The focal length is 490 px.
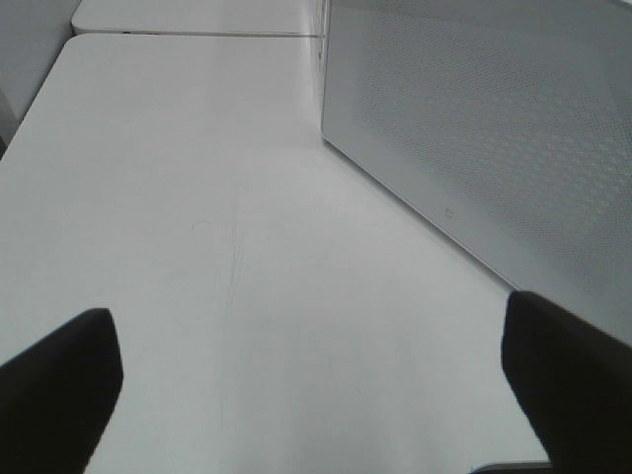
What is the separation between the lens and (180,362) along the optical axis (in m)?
0.375

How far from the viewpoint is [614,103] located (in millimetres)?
288

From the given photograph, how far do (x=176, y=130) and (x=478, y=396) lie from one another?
412mm

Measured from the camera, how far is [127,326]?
394mm

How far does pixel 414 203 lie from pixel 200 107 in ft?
0.939

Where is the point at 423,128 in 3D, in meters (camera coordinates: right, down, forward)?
(0.094, -0.075, 0.421)

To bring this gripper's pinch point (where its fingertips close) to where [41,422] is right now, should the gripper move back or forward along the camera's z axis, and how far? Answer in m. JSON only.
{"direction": "back", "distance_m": 0.032}

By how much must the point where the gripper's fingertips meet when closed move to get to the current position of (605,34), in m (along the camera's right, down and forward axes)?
(0.163, -0.133, 0.154)

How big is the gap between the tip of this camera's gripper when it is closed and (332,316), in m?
0.289

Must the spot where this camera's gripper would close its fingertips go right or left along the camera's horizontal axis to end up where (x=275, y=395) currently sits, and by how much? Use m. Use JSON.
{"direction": "left", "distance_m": 0.029}

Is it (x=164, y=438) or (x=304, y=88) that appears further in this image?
(x=304, y=88)

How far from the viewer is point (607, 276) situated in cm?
34.4

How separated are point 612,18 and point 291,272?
293 millimetres

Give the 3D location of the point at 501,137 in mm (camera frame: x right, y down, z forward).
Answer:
(138, -57, 363)

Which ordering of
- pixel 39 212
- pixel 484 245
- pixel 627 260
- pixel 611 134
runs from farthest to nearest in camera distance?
1. pixel 39 212
2. pixel 484 245
3. pixel 627 260
4. pixel 611 134

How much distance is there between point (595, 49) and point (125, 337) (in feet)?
1.247

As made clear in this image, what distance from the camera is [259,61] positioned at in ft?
2.156

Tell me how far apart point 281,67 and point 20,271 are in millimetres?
393

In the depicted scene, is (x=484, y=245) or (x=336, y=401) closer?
(x=336, y=401)

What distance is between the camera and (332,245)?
1.491 ft

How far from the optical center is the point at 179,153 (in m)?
0.535

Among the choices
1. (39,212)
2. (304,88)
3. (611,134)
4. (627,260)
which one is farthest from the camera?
(304,88)

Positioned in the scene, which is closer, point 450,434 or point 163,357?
point 450,434

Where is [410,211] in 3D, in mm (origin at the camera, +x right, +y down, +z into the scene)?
(96, -4, 485)

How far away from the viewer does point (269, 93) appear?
610 mm

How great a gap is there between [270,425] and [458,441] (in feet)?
0.432

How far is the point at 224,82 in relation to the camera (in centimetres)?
62.5
